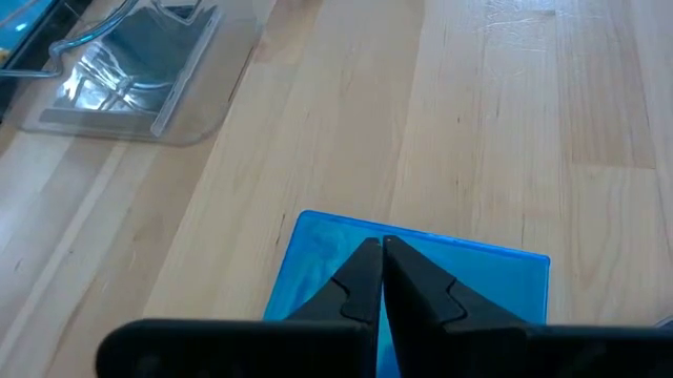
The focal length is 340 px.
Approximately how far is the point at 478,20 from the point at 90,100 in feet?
1.109

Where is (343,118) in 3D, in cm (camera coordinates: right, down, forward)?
(0.3, -5.4, 24.6)

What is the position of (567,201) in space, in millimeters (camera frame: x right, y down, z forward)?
(129, 5, 192)

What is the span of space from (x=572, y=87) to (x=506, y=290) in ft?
0.492

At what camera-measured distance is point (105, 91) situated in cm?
30.1

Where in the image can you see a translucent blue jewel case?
[463,275]

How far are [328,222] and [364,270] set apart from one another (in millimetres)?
124

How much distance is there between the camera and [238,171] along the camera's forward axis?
0.242 meters

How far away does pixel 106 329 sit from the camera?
207 mm

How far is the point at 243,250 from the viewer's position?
21.5 cm

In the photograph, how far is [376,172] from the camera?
0.727ft

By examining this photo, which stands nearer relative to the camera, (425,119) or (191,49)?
(425,119)

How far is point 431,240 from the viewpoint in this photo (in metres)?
0.184

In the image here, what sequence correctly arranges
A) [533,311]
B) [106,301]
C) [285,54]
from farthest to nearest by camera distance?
[285,54], [106,301], [533,311]

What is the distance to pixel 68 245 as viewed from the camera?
24.0cm

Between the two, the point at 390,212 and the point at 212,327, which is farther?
the point at 390,212

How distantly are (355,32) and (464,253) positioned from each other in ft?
0.662

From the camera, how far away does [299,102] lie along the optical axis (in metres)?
0.260
